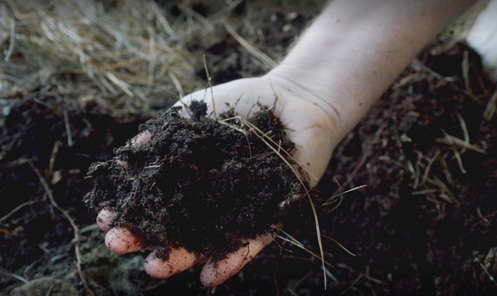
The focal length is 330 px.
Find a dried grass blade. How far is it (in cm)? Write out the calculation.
Location: (306, 193)
Edge pixels: (242, 118), (326, 288)
Span in pixels = sqrt((326 - 242)^2 + (288 - 118)^2) = 190 px
Physical span: about 11.8 cm
Distance = focal length * physical span / span in pixels = 330 * 11.8 / 190 = 20.5 cm
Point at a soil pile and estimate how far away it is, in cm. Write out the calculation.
Location: (199, 181)
Edge pixels: (85, 196), (291, 172)
Span in pixels = sqrt((291 - 85)^2 + (196 - 172)^2) = 207 px
Physical span: about 12.7 cm
Distance = focal length * physical span / span in pixels = 330 * 12.7 / 207 = 20.2 cm
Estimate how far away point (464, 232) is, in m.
0.261
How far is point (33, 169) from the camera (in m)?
0.274
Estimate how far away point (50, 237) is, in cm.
25.9
